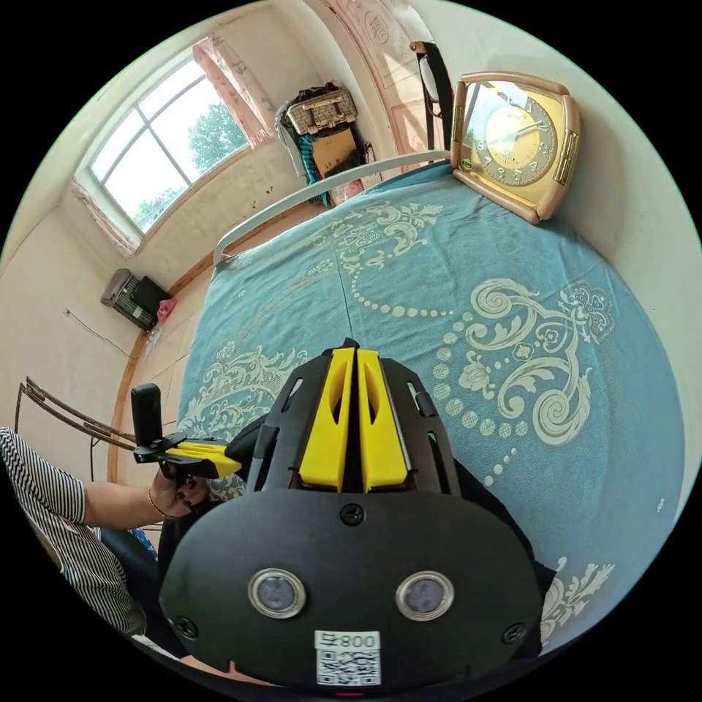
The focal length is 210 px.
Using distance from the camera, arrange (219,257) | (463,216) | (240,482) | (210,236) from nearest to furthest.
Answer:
(240,482) → (463,216) → (219,257) → (210,236)

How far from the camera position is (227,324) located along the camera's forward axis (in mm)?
445

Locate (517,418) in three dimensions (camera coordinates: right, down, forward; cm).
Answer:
(18.8, 6.9, 18.3)

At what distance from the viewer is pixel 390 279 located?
33.8 centimetres

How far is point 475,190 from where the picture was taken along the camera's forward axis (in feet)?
1.263

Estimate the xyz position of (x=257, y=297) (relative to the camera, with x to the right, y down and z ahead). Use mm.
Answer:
(-227, -145, 452)

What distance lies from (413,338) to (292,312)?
234mm

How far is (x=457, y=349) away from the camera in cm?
24.6

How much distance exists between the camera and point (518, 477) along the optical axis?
154 mm

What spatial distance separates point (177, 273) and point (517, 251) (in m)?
4.194

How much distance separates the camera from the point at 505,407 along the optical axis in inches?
7.62

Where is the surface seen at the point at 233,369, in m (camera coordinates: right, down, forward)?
(-0.232, 0.024, 0.365)

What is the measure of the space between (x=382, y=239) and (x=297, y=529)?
47.5 cm

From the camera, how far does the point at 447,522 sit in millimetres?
41

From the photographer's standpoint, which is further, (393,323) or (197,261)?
(197,261)

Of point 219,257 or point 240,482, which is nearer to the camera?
point 240,482

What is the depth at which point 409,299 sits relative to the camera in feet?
1.007

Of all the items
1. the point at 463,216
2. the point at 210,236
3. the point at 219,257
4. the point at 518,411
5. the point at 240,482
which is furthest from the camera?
the point at 210,236

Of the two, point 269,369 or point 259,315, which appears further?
point 259,315

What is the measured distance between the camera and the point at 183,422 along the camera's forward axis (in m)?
0.349

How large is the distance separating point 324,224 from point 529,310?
0.535 metres

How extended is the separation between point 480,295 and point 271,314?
15.02 inches

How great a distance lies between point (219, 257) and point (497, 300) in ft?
2.641
